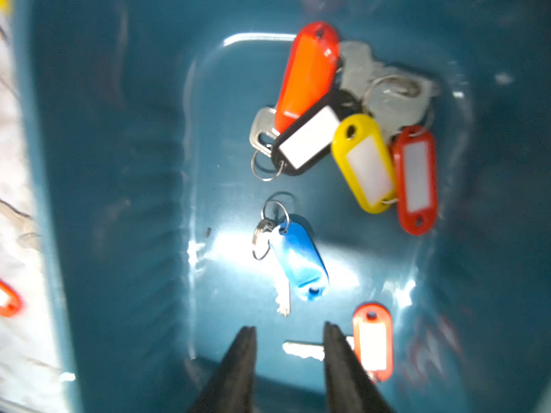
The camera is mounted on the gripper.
<question>Is it the case that the red-tagged key @ <373, 341> is closer to the camera than the surface at <365, 147>? Reply YES or NO.</question>
<answer>NO</answer>
<question>The blue-tagged key @ <298, 261> is how far from the camera (inches)? Leave out the unit.</question>
<answer>5.1</answer>
<question>How far does the camera sit from the surface at <308, 24> (inches)? Leave out the unit.</question>
<answer>4.0</answer>
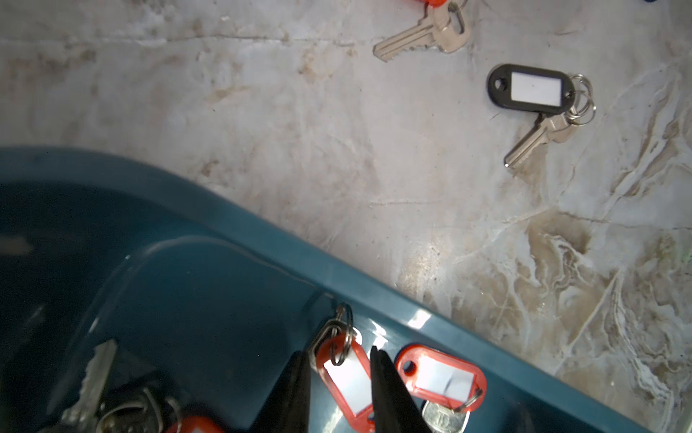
<question>The surface at <391, 367> is how far from the camera (inches)? Leave out the unit.</question>
<answer>3.2</answer>
<question>How far does the camera sit from the red key tag @ <348, 378> (inches)? Leave out the unit.</question>
<answer>4.2</answer>
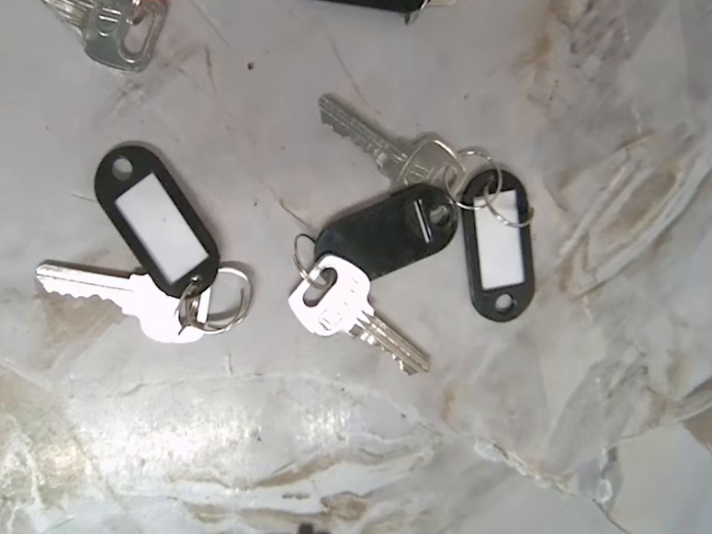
<question>The worktop @ <96, 479> is how far from the camera (inches)? Leave out the unit.</question>
<answer>7.8</answer>
<question>How far does the camera sit from the surface at <310, 477> (inches)? Leave out the unit.</question>
<answer>8.5</answer>
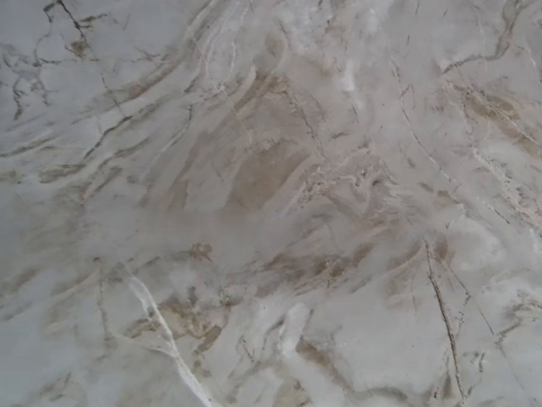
<question>The table @ <336, 165> is how far from the camera (inches)? Leave out the unit.</question>
<answer>11.1</answer>
<question>How far does the camera sit from the surface at <476, 393> (inches)? Leave out the unit.</question>
<answer>8.7</answer>
